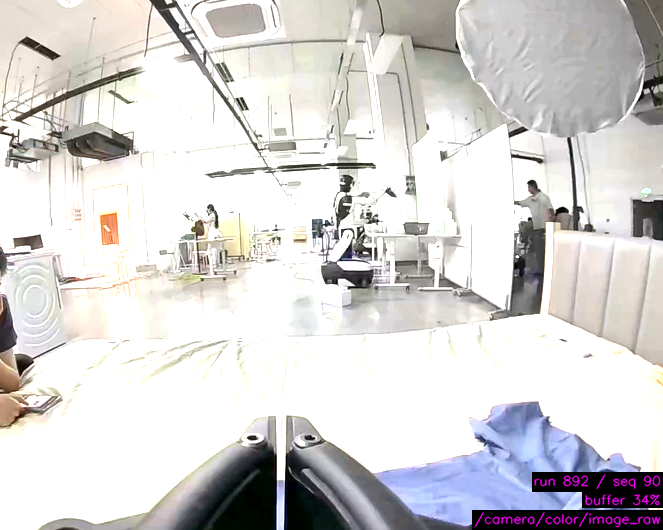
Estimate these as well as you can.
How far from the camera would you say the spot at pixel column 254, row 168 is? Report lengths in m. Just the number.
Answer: 6.93
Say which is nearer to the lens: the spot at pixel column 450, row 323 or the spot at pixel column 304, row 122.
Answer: spot at pixel column 450, row 323
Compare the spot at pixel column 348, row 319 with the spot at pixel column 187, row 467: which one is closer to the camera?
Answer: spot at pixel column 187, row 467
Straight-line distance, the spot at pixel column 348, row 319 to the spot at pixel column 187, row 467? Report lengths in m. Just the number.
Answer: 2.51
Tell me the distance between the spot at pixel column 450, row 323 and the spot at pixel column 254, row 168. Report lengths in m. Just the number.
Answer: 5.91
